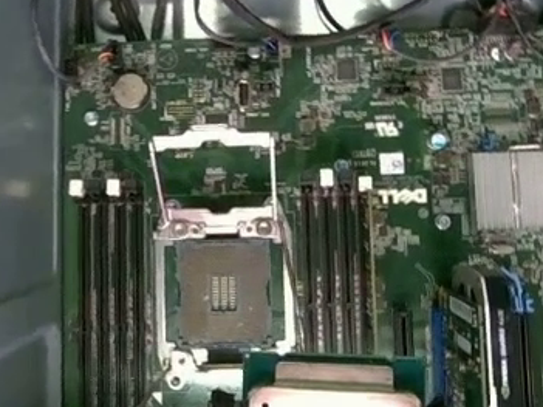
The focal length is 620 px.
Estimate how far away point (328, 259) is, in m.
0.333
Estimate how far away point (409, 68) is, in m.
0.343
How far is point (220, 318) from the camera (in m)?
0.335
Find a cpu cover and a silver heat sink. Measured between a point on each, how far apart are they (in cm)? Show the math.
Cpu cover: pixel (214, 166), depth ≈ 34.4 cm
Silver heat sink: pixel (514, 189), depth ≈ 32.7 cm
Offset across the image ≈ 16.2 cm
Depth offset = 34.4 - 32.7 = 1.7 cm
Distance = √(offset across the image² + depth offset²) = √(16.2² + 1.7²) = 16.3 cm
